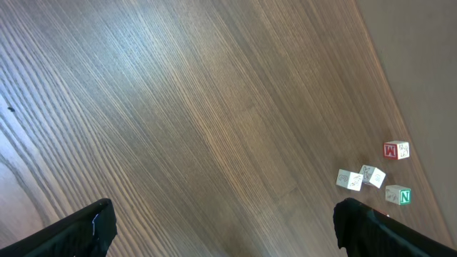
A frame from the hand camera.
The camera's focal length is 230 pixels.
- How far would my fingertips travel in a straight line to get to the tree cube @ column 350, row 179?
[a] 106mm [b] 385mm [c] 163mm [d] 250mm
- b
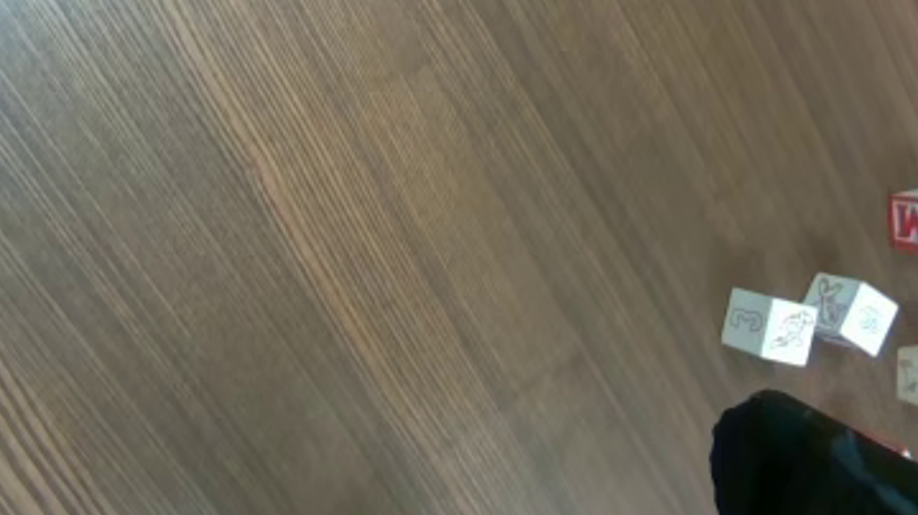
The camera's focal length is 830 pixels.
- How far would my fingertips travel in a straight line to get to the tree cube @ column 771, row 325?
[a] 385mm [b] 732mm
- a
